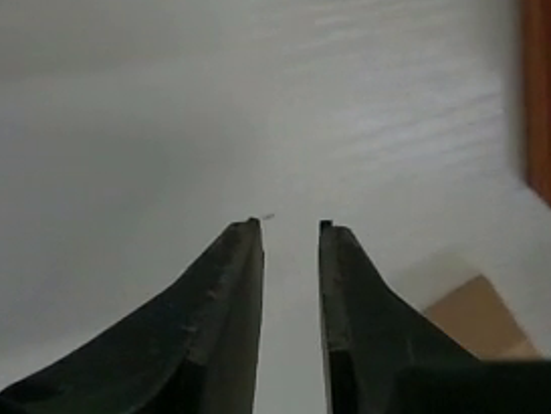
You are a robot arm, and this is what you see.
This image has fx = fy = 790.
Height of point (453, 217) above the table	0mm.
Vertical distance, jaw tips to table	54mm.
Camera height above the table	181mm.
